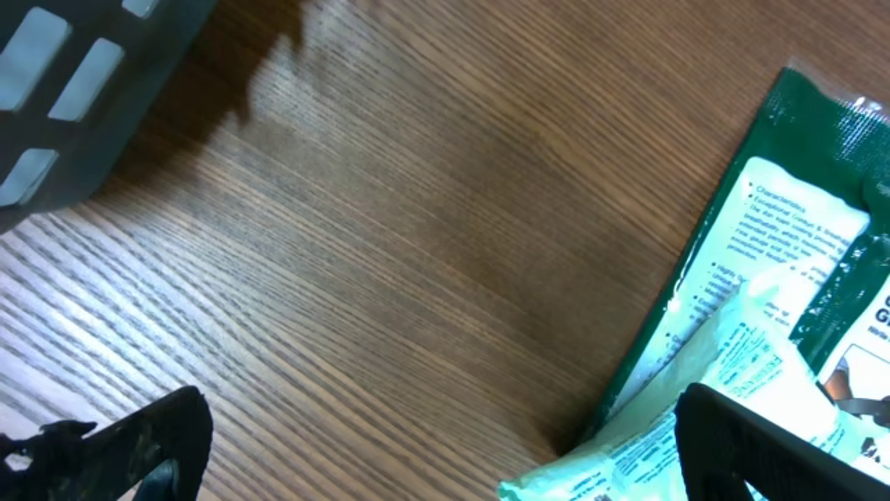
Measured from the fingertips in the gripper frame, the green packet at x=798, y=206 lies 14.2 cm to the right, 0.9 cm up and 9.9 cm forward.
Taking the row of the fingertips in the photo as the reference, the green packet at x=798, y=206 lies above it.
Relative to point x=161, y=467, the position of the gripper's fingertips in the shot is higher.
